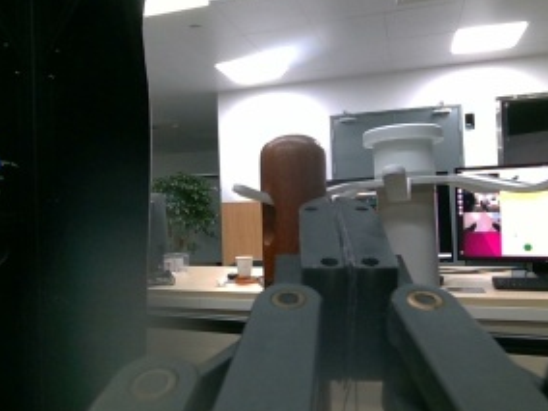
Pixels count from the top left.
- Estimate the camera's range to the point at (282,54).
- Somewhere near 3895 millimeters.
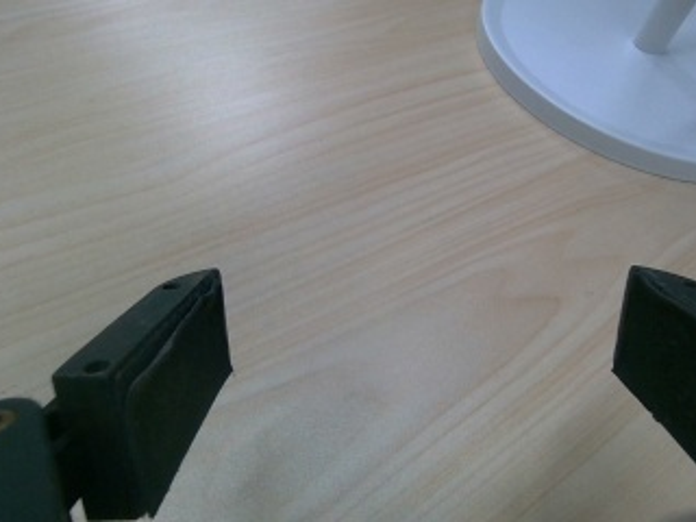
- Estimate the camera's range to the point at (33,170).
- Somewhere near 195 millimeters.
